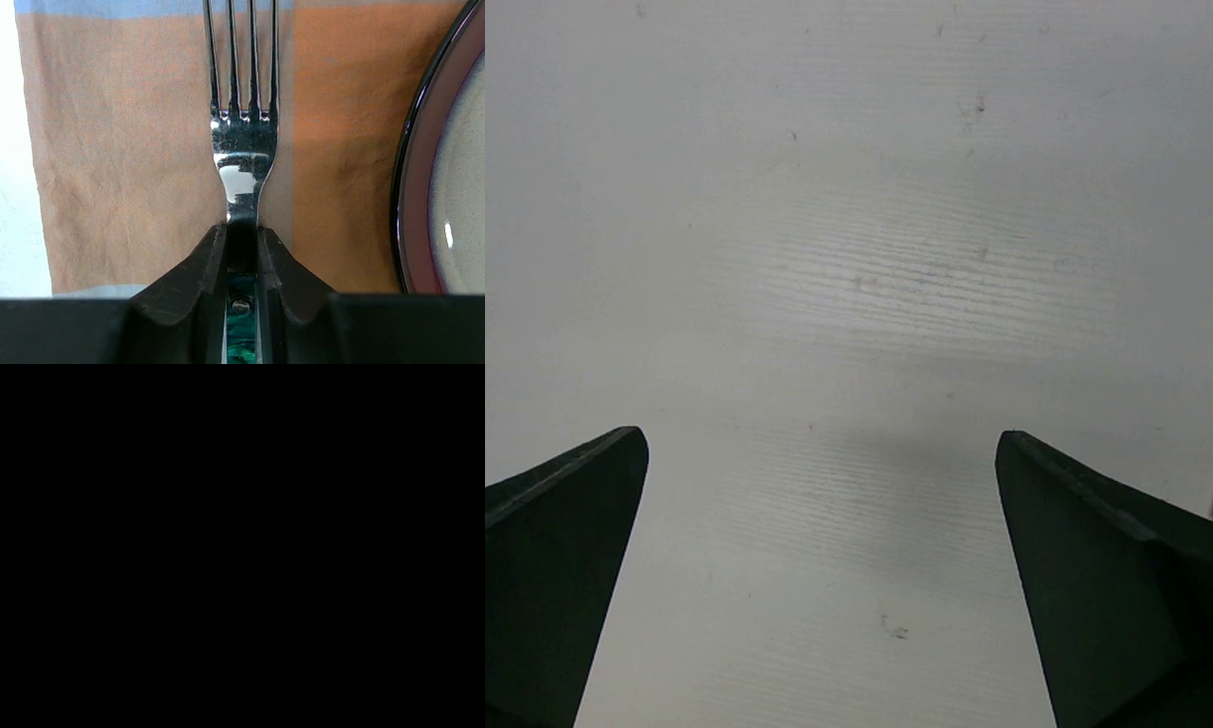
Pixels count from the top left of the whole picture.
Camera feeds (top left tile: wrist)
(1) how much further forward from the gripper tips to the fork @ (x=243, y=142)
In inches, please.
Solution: 0.5
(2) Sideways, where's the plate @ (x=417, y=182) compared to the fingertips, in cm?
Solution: right by 5.9
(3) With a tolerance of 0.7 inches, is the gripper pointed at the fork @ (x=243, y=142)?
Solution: No
